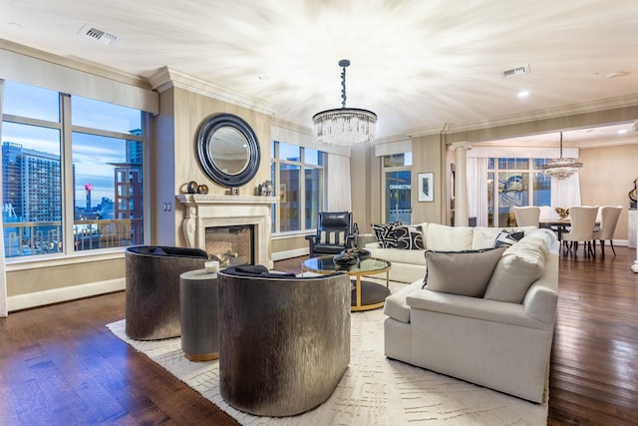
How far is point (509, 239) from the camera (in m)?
3.545
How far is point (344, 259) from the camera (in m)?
3.666
